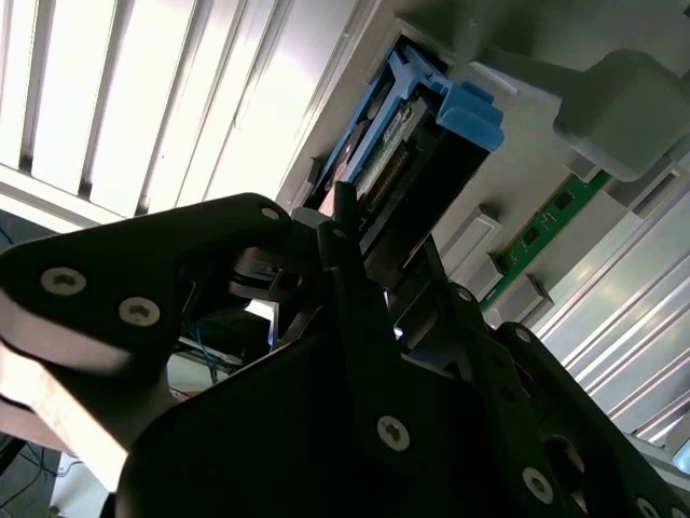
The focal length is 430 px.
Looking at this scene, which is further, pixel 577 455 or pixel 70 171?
pixel 70 171

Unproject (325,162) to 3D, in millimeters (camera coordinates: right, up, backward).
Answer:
(-12, 59, -269)

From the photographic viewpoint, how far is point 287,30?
0.241 metres

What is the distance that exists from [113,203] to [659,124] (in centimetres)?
31.1

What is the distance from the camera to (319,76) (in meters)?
0.253

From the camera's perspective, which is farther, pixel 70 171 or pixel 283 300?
pixel 70 171

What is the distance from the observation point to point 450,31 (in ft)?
0.762

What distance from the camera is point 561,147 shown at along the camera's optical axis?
26.1 cm

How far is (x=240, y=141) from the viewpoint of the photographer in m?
0.275

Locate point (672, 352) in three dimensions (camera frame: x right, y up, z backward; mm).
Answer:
(272, -79, -350)

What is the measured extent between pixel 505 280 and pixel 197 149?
22.1cm

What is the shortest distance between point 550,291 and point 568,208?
8.7cm

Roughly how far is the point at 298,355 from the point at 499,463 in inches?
1.57

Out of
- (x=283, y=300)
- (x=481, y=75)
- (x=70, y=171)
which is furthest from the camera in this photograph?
(x=70, y=171)

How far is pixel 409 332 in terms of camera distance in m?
0.127

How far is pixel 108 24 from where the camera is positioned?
0.242 m

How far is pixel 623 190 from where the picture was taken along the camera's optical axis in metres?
0.262

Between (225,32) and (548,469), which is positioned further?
(225,32)

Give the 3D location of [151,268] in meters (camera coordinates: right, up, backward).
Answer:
(-0.035, -0.002, -0.078)

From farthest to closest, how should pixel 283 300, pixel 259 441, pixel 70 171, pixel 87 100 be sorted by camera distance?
pixel 70 171 > pixel 87 100 > pixel 283 300 > pixel 259 441

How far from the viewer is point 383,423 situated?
67mm

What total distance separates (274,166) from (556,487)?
248mm

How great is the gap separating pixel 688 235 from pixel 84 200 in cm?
42.6
